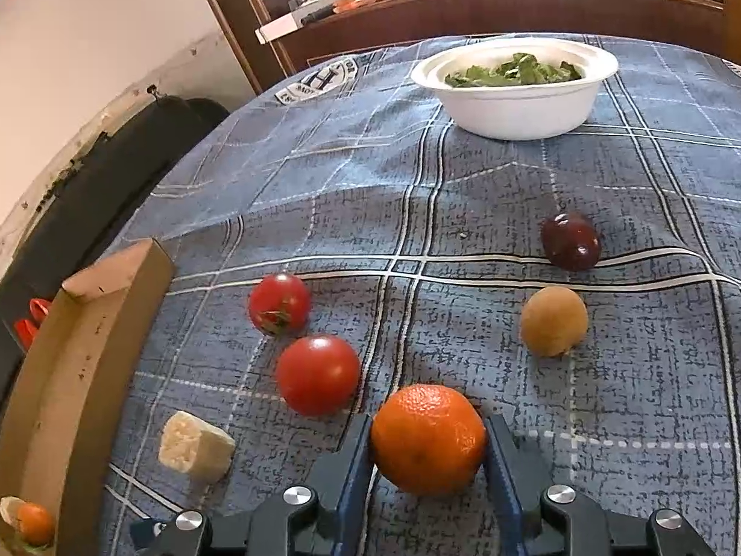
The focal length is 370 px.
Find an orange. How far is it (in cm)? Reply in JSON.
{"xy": [428, 439], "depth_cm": 10.1}
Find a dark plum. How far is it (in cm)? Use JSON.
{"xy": [570, 240], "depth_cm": 15.1}
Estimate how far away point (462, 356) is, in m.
0.149
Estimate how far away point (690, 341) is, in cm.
12.5
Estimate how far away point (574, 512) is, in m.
0.069
